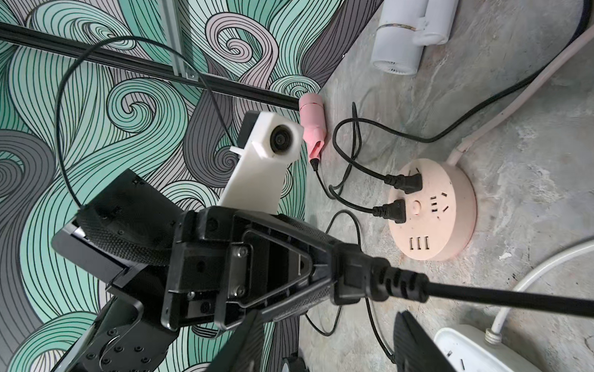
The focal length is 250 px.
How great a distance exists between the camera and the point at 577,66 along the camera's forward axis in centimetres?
16.6

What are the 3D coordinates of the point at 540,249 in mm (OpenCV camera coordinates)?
(195, 47, 180)

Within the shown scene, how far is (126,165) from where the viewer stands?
0.71 meters

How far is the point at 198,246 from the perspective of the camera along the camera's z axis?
158mm

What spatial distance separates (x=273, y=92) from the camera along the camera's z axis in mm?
779

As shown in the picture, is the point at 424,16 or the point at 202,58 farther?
the point at 202,58

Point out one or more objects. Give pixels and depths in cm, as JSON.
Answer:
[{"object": "black two-prong plug", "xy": [351, 274], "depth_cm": 11.4}, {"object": "round peach hub", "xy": [433, 209], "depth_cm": 25.2}]

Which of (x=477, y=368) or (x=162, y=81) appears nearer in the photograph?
(x=477, y=368)

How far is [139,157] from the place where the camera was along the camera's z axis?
0.71 meters

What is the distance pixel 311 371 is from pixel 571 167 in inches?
23.81

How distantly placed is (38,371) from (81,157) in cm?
45.8

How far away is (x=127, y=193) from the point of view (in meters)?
0.21

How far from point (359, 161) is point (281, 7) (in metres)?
0.35

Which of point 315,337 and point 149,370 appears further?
point 315,337

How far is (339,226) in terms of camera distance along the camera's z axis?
51.0cm

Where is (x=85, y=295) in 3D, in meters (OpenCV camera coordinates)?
(-0.500, 0.244, 0.668)

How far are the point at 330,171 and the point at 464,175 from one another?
1.161 feet

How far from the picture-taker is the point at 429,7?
273 mm
